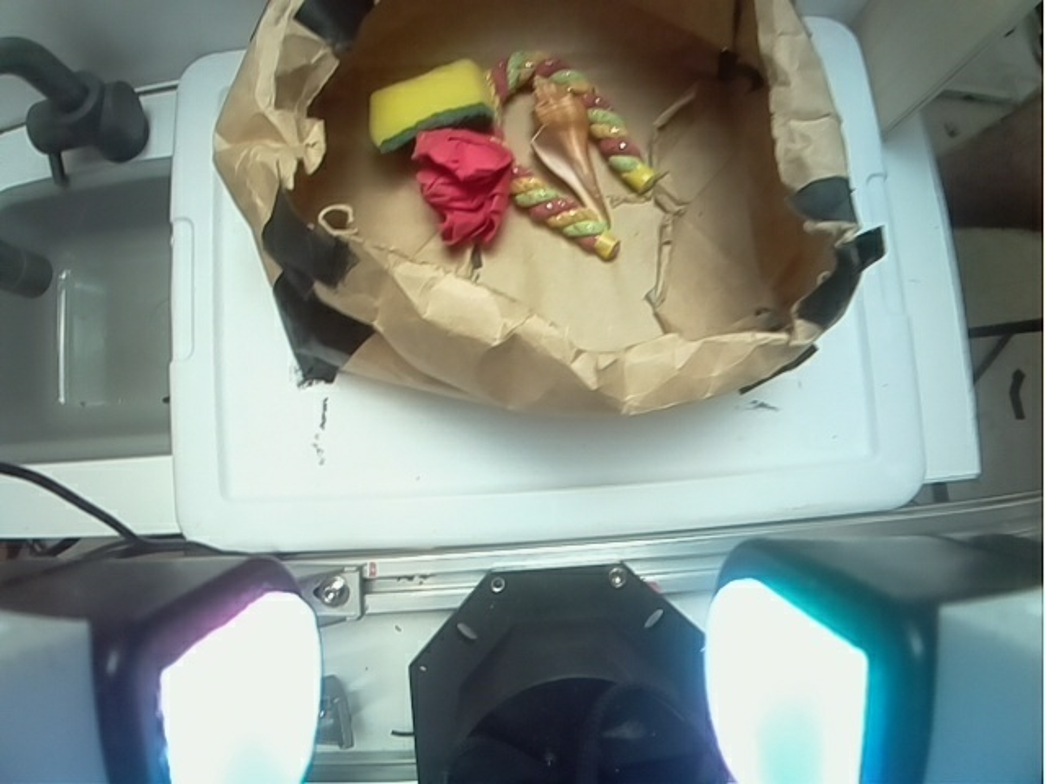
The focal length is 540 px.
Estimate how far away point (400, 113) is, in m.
0.259
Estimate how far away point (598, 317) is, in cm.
28.9
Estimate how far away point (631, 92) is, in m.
0.297
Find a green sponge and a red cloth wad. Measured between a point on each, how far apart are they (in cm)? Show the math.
Green sponge: at (430, 103), depth ≈ 26.0 cm
Red cloth wad: at (464, 180), depth ≈ 25.0 cm
Difference in the image plane ≈ 4.6 cm
Depth difference = 26.0 − 25.0 = 1.0 cm
Distance = √(difference in the image plane² + depth difference²) = √(4.6² + 1.0²) = 4.7 cm
